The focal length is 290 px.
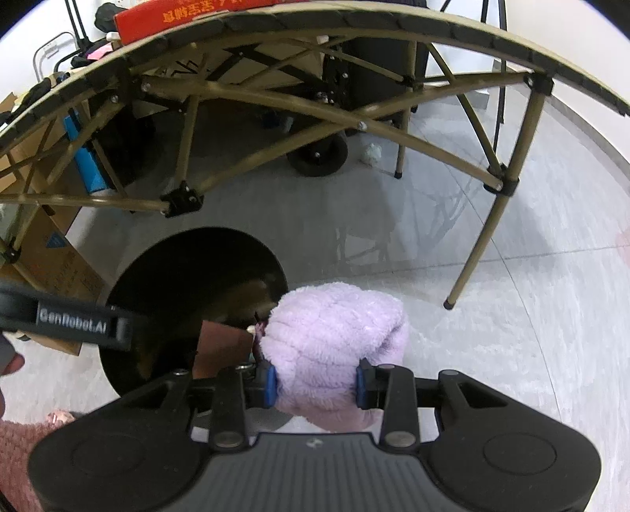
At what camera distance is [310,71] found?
23.26 inches

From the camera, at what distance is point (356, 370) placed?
11.2 cm

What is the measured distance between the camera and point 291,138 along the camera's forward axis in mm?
261

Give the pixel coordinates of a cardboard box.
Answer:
(54, 259)

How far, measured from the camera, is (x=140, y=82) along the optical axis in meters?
0.169

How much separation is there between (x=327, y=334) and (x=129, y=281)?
29.8 cm

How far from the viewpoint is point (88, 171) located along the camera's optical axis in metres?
0.810

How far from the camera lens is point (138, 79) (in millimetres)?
167

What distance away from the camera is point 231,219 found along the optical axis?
0.722 meters

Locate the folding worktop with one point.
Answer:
(354,23)

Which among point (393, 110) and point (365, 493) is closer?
point (365, 493)

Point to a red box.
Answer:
(189, 15)

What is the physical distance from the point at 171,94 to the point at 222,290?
1.996 feet

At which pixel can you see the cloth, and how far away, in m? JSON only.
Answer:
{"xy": [335, 347], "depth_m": 0.114}

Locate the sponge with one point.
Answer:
(222,347)

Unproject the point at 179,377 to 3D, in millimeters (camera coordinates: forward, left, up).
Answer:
(86, 45, -31)

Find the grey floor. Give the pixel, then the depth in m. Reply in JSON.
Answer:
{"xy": [512, 315], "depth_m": 0.532}

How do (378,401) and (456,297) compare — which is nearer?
(378,401)

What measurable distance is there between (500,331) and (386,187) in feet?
1.567

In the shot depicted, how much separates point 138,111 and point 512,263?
3.558 feet

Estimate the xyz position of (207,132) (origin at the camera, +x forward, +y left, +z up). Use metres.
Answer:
(1.036, 0.448, 0.629)

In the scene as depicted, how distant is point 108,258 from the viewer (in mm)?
684
